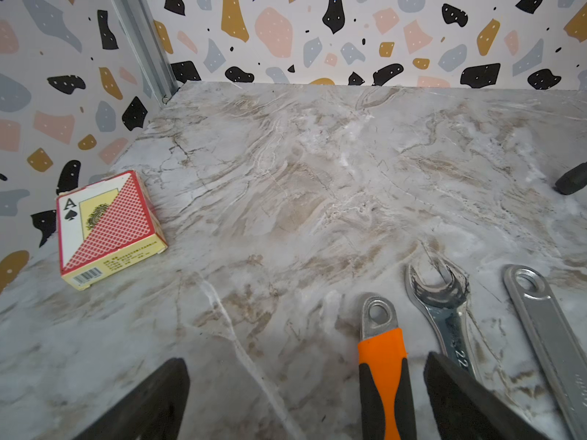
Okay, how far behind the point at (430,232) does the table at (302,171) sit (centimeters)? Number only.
5.9
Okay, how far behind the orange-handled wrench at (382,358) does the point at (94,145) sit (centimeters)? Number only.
19.9
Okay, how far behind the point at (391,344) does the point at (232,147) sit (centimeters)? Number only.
15.5
